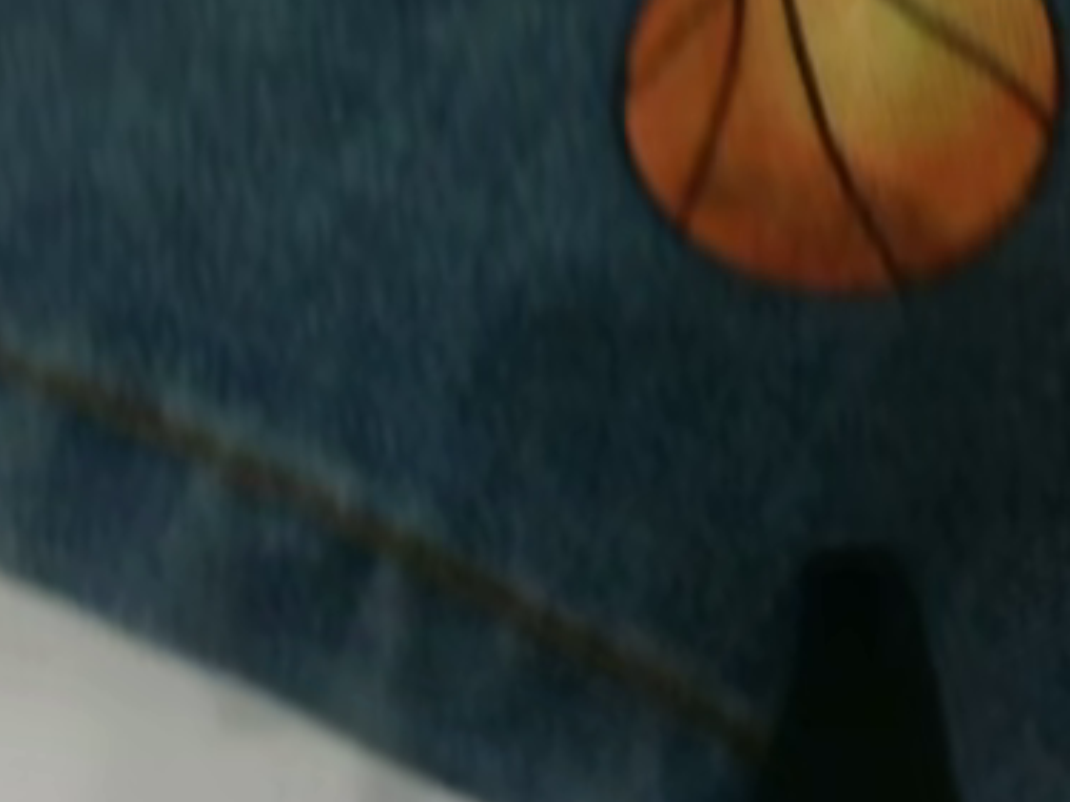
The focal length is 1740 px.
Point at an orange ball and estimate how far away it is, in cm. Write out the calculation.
Position in the image: (843, 92)
Endpoints: (629, 77), (1057, 77)
Apparent size = 1057 − 629 = 428 px
Real size ≈ 2.5 cm
Depth = focal length × real size / apparent size = 1740 × 2.5 / 428 = 10.2 cm
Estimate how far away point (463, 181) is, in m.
0.106
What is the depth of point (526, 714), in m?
0.116
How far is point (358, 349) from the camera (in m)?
0.109
